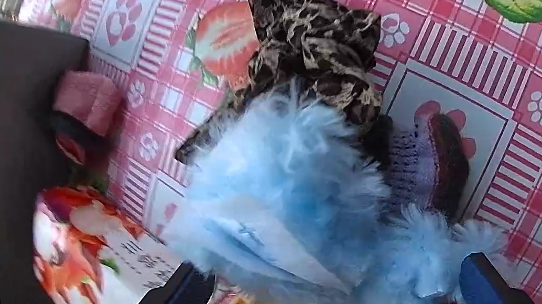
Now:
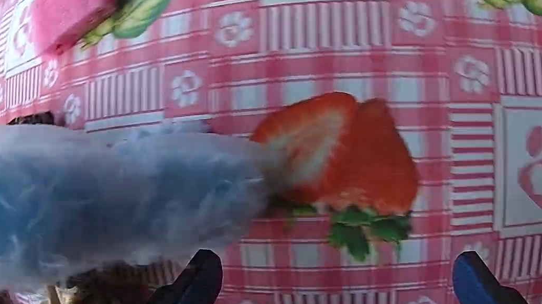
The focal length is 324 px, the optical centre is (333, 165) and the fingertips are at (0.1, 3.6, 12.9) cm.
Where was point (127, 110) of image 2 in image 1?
[475, 83]
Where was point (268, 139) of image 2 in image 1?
out of view
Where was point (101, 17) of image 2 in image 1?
out of view
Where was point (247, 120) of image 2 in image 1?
out of view
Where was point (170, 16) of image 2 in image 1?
out of view
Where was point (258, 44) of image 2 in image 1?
out of view
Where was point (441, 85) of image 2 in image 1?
out of view
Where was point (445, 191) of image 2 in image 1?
out of view
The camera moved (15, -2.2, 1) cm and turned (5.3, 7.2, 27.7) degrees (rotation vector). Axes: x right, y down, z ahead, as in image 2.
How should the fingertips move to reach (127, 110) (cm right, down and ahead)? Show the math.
Same point in image 1: (475, 83)
Lens distortion: too large to triangulate
Depth by eye: about 15.8 cm
Right of the camera: about -12.0 cm
Down from the camera: about -3.2 cm
From the fingertips = (right, down, depth) - fingertips = (-12.0, -3.2, 15.8) - (0.1, 3.6, 12.9) = (-12.1, -6.8, 2.9) cm
Would closing now pinch that exact spot? no
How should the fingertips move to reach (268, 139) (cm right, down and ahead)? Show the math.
Same point in image 1: out of view, so can't triangulate
Depth by eye: about 15.9 cm
Right of the camera = (x - centre x) * depth / focal length = (268 - 333) * 15.9 / 324 = -3.2 cm
Down from the camera = (y - centre y) * depth / focal length = (139 - 165) * 15.9 / 324 = -1.3 cm
From the fingertips = (right, down, depth) - fingertips = (-3.2, -1.3, 15.9) - (0.1, 3.6, 12.9) = (-3.3, -4.9, 3.0) cm
Would closing now pinch that exact spot? no
